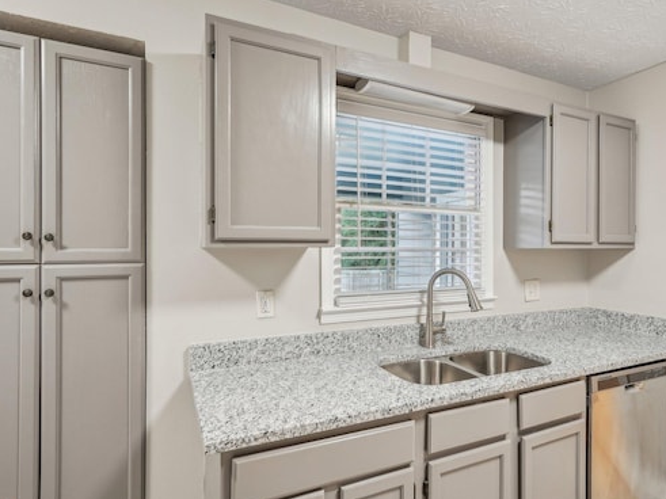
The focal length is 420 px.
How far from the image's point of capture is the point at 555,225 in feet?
6.94

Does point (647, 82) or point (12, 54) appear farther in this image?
point (647, 82)

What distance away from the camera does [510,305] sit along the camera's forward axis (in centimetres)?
243

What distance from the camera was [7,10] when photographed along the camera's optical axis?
5.02ft

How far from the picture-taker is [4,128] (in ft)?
4.95

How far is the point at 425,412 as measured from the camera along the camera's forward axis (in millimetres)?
1427

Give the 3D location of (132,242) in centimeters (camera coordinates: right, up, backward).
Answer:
(-76, 3, -167)

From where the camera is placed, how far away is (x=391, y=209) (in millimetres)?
2160

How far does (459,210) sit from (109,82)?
175cm

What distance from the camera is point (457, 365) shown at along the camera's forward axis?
1937mm

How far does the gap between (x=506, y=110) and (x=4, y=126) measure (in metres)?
2.14

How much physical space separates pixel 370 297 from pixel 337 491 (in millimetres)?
972

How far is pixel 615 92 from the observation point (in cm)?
247

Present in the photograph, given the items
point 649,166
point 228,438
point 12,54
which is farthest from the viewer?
point 649,166

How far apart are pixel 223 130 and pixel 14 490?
1.42m

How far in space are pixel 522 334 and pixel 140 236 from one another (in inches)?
81.0

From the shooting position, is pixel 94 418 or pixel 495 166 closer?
pixel 94 418

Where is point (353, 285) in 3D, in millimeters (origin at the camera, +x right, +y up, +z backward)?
(109, -179, -2107)

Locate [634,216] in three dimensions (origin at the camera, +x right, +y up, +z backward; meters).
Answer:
(1.80, 0.20, -2.35)

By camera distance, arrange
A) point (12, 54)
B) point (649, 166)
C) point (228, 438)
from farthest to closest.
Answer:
point (649, 166) > point (12, 54) > point (228, 438)

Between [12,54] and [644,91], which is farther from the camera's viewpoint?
[644,91]

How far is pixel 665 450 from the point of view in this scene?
6.25 feet

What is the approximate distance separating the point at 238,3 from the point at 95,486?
1.98m
